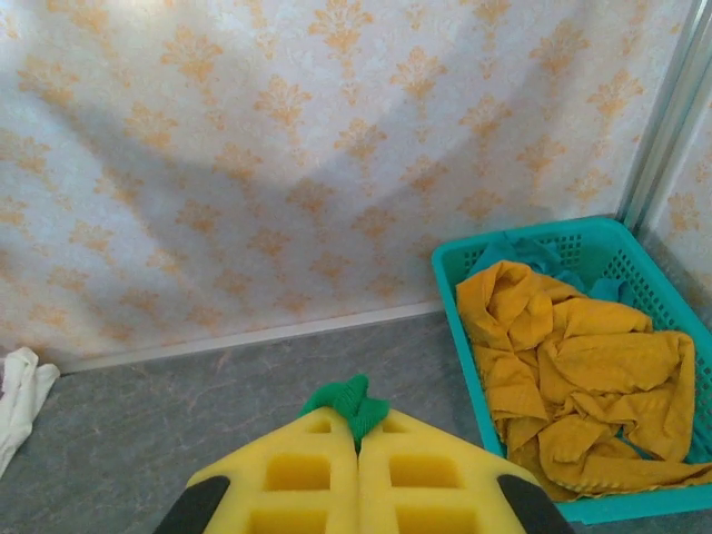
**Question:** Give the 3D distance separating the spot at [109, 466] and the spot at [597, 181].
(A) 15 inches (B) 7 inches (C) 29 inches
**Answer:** (C)

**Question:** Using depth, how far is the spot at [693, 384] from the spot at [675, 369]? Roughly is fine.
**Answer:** 1 inch

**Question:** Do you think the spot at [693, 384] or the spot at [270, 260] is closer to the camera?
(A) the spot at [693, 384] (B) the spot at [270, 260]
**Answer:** (A)

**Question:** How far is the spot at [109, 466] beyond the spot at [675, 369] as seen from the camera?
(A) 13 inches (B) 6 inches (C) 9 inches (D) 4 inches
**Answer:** (D)

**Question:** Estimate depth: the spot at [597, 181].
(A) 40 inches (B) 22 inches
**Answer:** (B)

